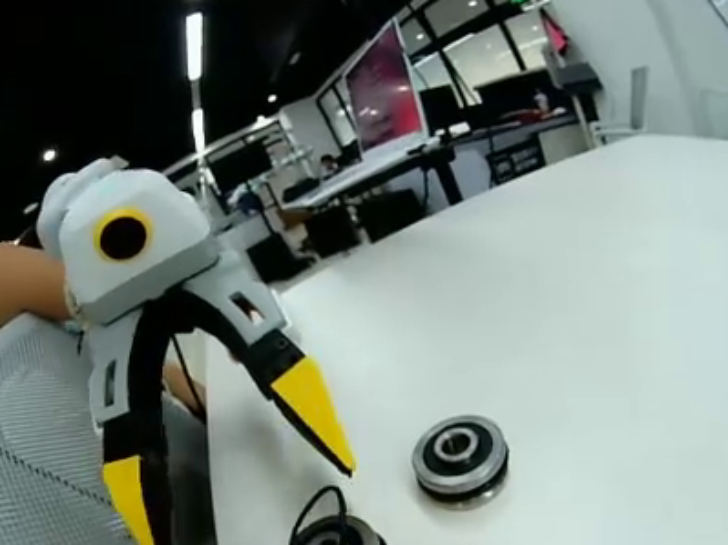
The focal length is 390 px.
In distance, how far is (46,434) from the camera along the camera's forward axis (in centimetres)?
16.5

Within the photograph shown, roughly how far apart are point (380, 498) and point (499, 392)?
8.5 cm

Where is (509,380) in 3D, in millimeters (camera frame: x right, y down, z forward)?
(82, 56, 198)

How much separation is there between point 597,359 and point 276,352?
0.550 ft

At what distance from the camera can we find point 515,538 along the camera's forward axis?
11.2cm

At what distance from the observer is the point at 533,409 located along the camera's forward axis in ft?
0.561

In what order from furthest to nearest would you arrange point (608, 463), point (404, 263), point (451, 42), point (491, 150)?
1. point (451, 42)
2. point (491, 150)
3. point (404, 263)
4. point (608, 463)

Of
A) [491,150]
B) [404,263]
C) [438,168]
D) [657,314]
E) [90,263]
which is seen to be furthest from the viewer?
[491,150]

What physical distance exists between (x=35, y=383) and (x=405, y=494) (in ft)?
0.838

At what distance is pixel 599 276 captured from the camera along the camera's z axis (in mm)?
253

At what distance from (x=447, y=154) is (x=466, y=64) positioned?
318.1cm

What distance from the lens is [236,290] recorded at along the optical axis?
0.185m

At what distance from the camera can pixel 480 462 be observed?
0.138 m

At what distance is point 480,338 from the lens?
0.247m

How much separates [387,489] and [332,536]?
0.131 ft

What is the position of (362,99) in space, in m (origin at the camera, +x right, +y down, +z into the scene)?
(0.000, -0.395, 0.812)

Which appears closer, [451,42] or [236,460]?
[236,460]

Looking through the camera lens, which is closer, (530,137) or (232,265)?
(232,265)

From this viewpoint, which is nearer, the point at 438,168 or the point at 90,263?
the point at 90,263

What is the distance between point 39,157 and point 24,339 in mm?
3790

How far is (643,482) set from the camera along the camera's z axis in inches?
4.21

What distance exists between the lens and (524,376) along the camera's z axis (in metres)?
0.195

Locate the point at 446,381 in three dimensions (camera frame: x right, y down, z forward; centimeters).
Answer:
(4.9, 6.4, 21.9)
